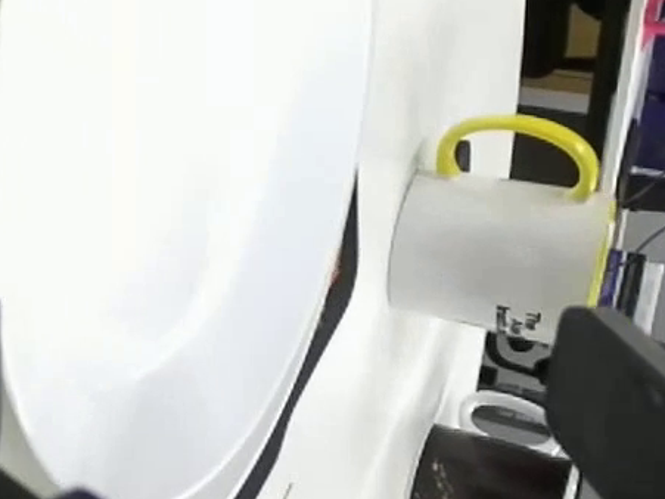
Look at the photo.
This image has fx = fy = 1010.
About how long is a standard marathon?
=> A marathon is about 42.2 kilometres, or 26.2 miles, long.
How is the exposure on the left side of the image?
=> Very bright and washed out
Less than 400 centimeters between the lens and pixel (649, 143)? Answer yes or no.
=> Yes
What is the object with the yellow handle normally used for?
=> Holding hot drinks
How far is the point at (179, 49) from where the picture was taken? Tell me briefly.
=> 25.6 centimeters from the camera.
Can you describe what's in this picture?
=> A sideways view shows a big, smooth white dish-like object on the left, a pale mug and a dark mug on a white surface, and assorted clutter on the right.
